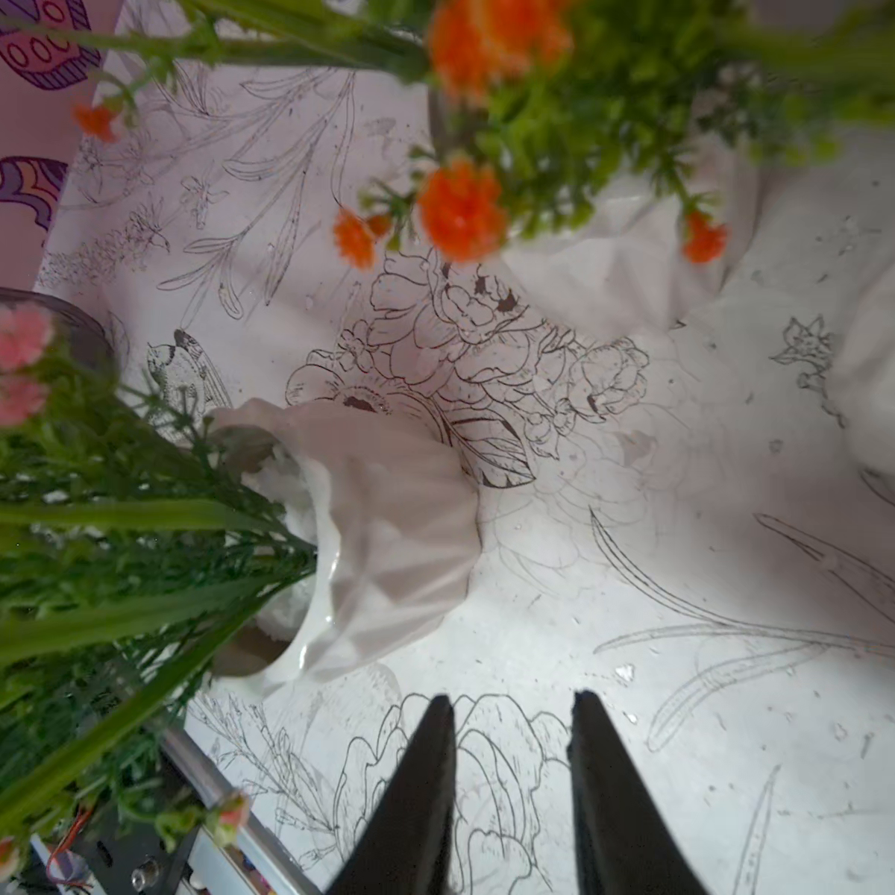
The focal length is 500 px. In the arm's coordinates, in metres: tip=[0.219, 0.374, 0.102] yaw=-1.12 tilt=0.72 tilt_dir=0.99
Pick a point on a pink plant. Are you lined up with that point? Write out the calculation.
Pink plant: pixel (9, 340)
Where the gripper would land, going straight down: (622, 626)
Gap right in the picture ≈ -0.060 m
Gap up in the picture ≈ 0.061 m
Picture right, in the arm's axes = (cos(yaw), sin(yaw)) = (cos(-1.12), sin(-1.12)) = (0.436, -0.900)
Picture up, in the arm's axes = (-sin(yaw), cos(yaw)) = (0.900, 0.436)
Move = gap right * picture right + gap up * picture up = -0.060 * (0.436, -0.900) + 0.061 * (0.900, 0.436) = (0.029, 0.081) m
Target = tip + move = (0.219, 0.374) + (0.029, 0.081) = (0.248, 0.455) m
Distance to move = sqrt(0.029^2 + 0.081^2) = 0.086 m
Lined up (within 0.02 m)? 0.086 >= 0.02, so no
